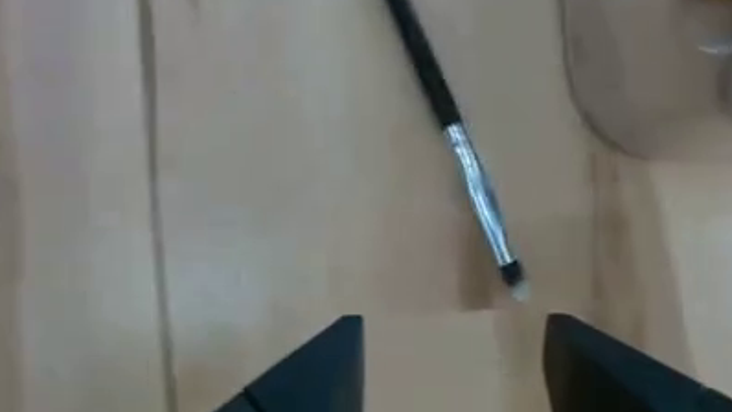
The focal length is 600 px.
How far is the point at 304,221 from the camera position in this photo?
0.163 m

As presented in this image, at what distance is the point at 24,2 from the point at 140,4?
1.13 inches

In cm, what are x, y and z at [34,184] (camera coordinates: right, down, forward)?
(-8.4, -0.5, 15.9)

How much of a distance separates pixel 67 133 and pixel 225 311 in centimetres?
6.1

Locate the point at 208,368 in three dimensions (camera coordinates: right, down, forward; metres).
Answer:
(-0.040, 0.042, 0.155)

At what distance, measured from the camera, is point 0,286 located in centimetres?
15.4

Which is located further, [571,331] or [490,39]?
[490,39]

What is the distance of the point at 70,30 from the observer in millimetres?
166

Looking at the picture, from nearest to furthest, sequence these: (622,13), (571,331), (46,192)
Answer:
(571,331)
(46,192)
(622,13)

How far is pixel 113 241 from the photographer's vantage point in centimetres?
15.8

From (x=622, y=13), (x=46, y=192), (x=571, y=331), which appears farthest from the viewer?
(x=622, y=13)

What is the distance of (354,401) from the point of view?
9.3 centimetres

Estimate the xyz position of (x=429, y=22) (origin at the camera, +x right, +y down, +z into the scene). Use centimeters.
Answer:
(1.9, -5.2, 17.4)

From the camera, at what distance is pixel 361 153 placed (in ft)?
0.547

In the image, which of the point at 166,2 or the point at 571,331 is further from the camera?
the point at 166,2

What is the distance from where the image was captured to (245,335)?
157 mm

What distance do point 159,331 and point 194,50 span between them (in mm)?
75

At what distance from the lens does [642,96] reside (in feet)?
0.577

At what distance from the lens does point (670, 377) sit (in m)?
0.075

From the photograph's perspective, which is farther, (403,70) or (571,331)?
(403,70)

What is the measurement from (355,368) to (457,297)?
0.075m

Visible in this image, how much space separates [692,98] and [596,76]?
31 mm

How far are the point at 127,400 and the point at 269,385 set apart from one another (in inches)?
3.66
